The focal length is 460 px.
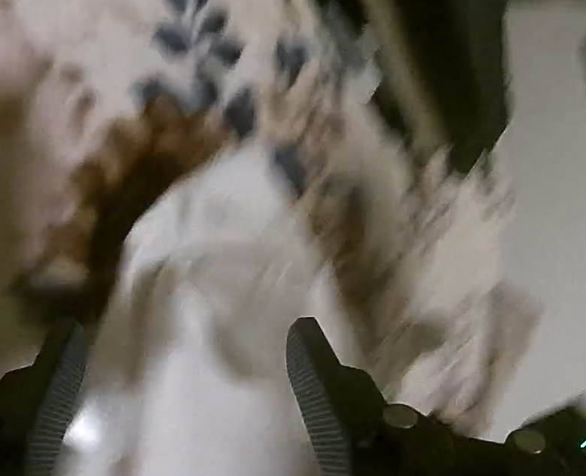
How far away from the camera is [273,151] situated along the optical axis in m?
0.29

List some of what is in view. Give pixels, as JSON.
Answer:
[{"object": "white garment", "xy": [188, 448]}]

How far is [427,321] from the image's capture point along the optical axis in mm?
562

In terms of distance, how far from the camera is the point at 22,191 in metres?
0.16

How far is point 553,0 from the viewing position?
1282 millimetres

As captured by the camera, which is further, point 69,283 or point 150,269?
point 150,269

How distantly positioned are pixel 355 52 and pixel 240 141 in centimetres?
17.5

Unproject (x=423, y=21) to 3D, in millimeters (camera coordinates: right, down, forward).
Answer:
(105, -156, 312)

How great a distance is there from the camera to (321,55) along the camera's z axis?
349 mm

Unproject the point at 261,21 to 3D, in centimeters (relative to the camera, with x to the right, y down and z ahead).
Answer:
(-1.6, -14.4, 28.6)

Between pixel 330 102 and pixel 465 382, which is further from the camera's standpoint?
pixel 465 382

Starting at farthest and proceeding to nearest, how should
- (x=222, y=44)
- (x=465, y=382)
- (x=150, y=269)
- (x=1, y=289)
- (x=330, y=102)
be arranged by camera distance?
(x=465, y=382), (x=330, y=102), (x=222, y=44), (x=150, y=269), (x=1, y=289)

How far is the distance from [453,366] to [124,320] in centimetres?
61.7

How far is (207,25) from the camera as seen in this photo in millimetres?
244

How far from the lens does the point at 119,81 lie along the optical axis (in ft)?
0.64

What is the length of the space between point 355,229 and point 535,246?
847 millimetres

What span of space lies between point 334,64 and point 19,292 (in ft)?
1.00

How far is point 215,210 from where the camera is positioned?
24.2 centimetres
